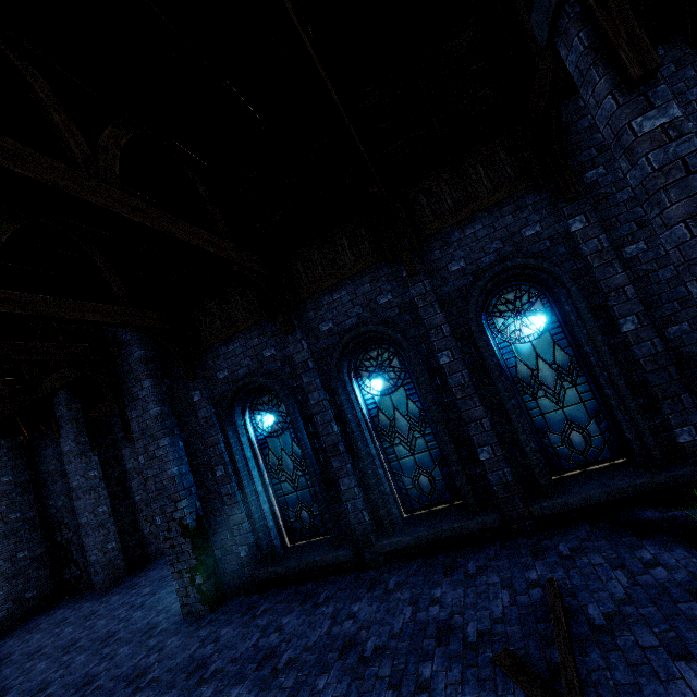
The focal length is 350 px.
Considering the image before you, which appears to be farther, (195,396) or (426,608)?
(195,396)

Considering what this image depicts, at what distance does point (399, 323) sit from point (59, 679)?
422 inches

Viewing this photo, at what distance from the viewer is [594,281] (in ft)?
20.1

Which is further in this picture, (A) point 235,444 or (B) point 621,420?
(A) point 235,444

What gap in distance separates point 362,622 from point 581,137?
9.13 meters

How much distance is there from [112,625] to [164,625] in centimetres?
262

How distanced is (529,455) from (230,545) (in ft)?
23.3

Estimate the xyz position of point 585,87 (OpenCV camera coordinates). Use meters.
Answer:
(2.76, -3.04, 4.06)

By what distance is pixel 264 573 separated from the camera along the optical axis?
25.3 feet

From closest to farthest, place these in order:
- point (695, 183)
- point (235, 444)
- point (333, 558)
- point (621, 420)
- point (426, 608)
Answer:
point (695, 183)
point (426, 608)
point (621, 420)
point (333, 558)
point (235, 444)

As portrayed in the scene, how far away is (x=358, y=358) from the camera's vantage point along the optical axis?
312 inches

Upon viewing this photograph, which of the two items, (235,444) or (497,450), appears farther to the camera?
(235,444)

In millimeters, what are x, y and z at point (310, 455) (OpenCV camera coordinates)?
(-830, 2370, 7699)

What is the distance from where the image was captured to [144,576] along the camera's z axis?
13.3 metres

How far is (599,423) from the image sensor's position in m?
6.37

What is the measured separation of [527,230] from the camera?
6484mm

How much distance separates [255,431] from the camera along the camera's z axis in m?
8.76

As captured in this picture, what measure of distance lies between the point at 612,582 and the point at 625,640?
0.98 metres

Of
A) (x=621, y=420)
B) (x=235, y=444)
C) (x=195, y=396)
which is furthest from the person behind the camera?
(x=195, y=396)

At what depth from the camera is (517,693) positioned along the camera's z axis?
3572 millimetres

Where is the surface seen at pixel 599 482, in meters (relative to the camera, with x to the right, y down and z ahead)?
(4.23, 2.27, 5.88)

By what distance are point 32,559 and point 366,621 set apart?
645 inches

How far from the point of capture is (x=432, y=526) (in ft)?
21.8
